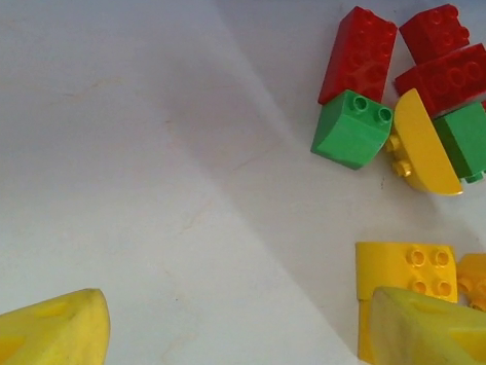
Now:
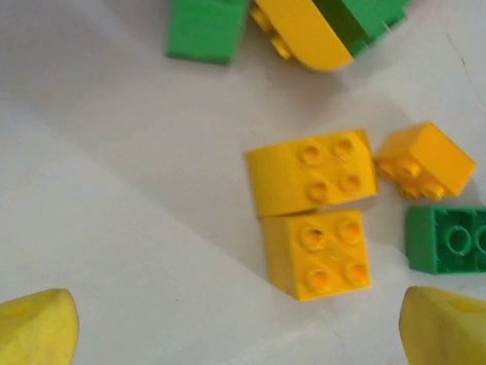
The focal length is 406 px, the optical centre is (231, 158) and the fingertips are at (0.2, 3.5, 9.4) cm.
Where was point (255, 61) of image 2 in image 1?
[374, 171]
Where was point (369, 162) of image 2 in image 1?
[455, 275]
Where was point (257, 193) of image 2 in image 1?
[363, 278]
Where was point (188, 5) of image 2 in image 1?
[346, 120]
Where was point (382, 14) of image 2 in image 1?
[484, 162]
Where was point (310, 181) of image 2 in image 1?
[413, 279]
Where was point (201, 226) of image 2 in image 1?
[313, 295]
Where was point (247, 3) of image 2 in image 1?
[389, 129]
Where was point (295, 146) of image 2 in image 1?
[405, 248]
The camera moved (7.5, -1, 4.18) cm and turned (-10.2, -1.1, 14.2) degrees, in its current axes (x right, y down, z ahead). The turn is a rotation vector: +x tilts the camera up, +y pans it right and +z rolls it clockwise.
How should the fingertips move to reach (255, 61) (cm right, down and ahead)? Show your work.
In image 1: (374, 171)
Lens distortion: small
Without the rotation = (374, 171) rotated by (10.2, 1.1, -14.2) degrees = (375, 61)
Parallax in x = 375 − 255 = 120 px
Pixels from centre = 375 − 231 = 144 px
Depth = (focal length × move right − pixels from centre × move ahead) / parallax = (406 × 7.5 − 144 × 4.18) / 120 = (3045 − 601.92) / 120 = 2443.08 / 120 = 20.4 cm
Right of the camera = (x − centre x) × depth / focal length = (255 − 231) × 20.4 / 406 = 1.2 cm
Down from the camera = (y − centre y) × depth / focal length = (61 − 158) × 20.4 / 406 = -4.9 cm
Offset = (right, down, depth) − fingertips = (1.2, -4.9, 20.4) − (0.2, 3.5, 9.4) = (1.0, -8.4, 11.0) cm
If I closed now, would that point be between the fingertips? no
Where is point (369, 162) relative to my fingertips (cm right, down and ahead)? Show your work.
In image 1: (455, 275)
Lens distortion: small
Without the rotation = (455, 275) rotated by (10.2, 1.1, -14.2) degrees = (473, 143)
Parallax in x = 473 − 369 = 104 px
Pixels from centre = 473 − 231 = 242 px
Depth = (focal length × move right − pixels from centre × move ahead) / parallax = (406 × 7.5 − 242 × 4.18) / 104 = (3045 − 1011.56) / 104 = 2033.44 / 104 = 19.6 cm
Right of the camera = (x − centre x) × depth / focal length = (369 − 231) × 19.6 / 406 = 6.7 cm
Down from the camera = (y − centre y) × depth / focal length = (162 − 158) × 19.6 / 406 = 0.2 cm
Offset = (right, down, depth) − fingertips = (6.7, 0.2, 19.6) − (0.2, 3.5, 9.4) = (6.5, -3.3, 10.2) cm
If I closed now, would that point be between the fingertips? no
